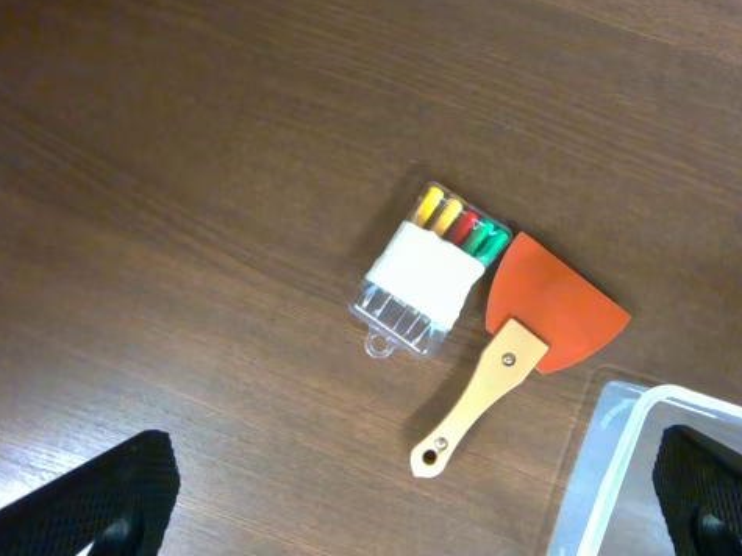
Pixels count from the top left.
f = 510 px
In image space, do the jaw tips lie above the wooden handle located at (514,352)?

no

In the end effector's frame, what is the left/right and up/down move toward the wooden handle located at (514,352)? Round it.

7cm right; 13cm down

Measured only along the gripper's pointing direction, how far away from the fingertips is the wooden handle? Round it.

about 23cm

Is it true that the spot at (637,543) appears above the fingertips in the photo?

no

